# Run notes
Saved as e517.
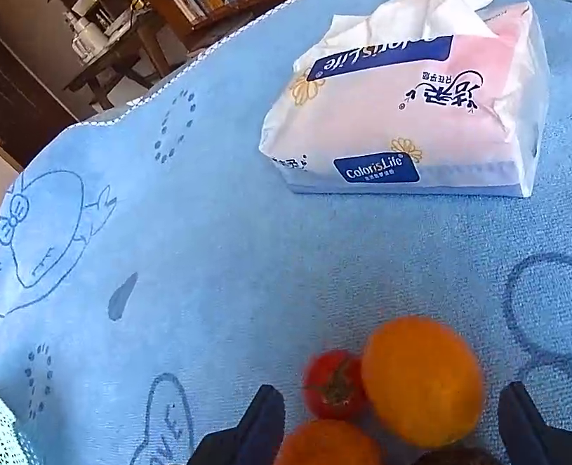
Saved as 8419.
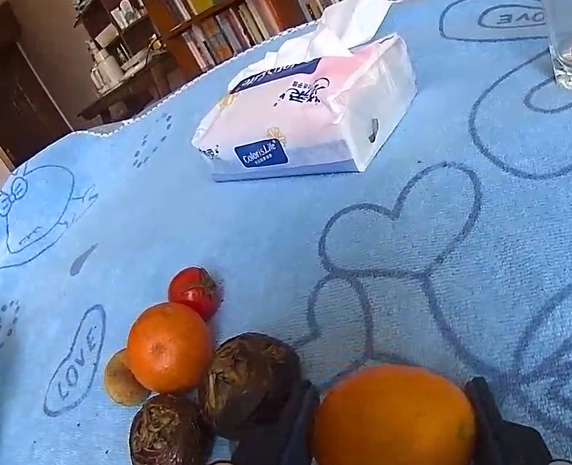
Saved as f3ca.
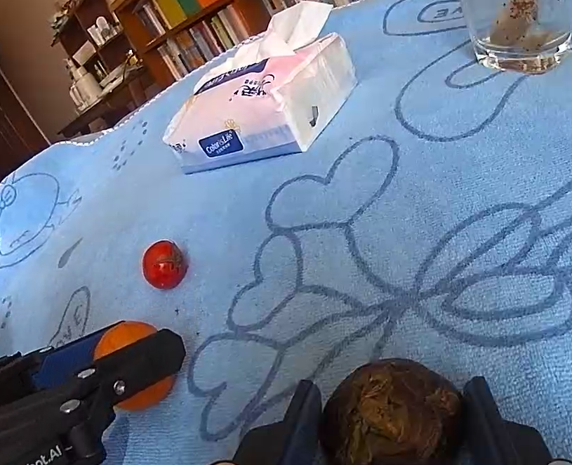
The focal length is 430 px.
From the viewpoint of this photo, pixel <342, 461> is ten centimetres away.
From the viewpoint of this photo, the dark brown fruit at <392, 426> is nine centimetres away.
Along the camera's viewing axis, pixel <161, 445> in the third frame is sixteen centimetres out.
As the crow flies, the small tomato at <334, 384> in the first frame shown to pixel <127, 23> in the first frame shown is two hundred seventeen centimetres.
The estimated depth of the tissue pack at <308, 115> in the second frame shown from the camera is twenty-two centimetres.
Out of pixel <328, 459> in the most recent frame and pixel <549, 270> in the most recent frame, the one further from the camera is pixel <549, 270> in the most recent frame.
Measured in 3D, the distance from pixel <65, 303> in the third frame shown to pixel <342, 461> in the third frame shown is twenty-nine centimetres.
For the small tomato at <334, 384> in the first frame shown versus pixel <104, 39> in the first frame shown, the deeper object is pixel <104, 39> in the first frame shown.
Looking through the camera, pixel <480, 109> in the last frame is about twenty centimetres away.
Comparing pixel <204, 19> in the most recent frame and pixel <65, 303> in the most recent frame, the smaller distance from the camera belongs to pixel <65, 303> in the most recent frame.
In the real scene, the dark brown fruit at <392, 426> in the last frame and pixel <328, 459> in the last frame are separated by two centimetres, point to point.
